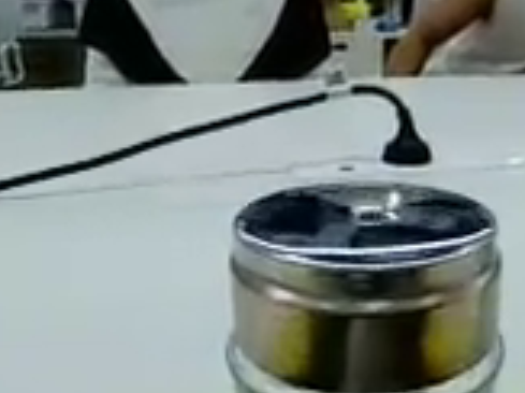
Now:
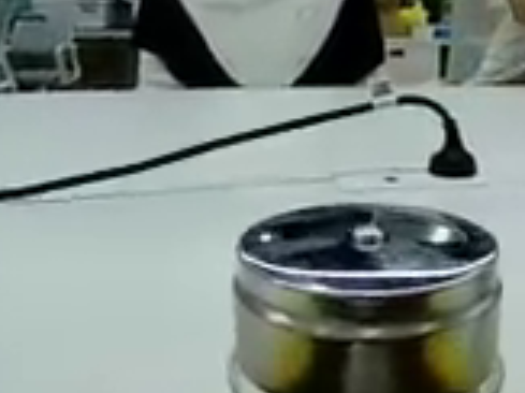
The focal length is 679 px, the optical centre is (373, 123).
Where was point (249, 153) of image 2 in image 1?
[206, 145]
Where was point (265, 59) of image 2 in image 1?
[212, 55]
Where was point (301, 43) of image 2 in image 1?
[247, 38]
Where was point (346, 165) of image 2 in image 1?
[300, 157]
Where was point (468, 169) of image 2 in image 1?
[422, 156]
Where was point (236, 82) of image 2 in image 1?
[184, 78]
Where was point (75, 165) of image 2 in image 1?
[31, 163]
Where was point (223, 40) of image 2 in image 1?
[170, 36]
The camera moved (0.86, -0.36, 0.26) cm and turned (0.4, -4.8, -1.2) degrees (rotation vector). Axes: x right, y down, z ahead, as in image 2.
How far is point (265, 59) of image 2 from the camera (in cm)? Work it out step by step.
Match in image 1: (212, 55)
Lens distortion: small
Corrected for the turn = (212, 55) rotated by (-0.4, 4.8, 1.2) degrees = (273, 58)
Shift in x = 273 − 265 = 8 px, too small to triangulate
Depth by eye ≈ 123.2 cm
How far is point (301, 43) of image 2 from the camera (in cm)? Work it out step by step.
Match in image 1: (247, 38)
Lens distortion: small
Corrected for the turn = (247, 38) rotated by (-0.4, 4.8, 1.2) degrees = (307, 42)
Shift in x = 307 − 301 = 6 px, too small to triangulate
Depth by eye ≈ 125.6 cm
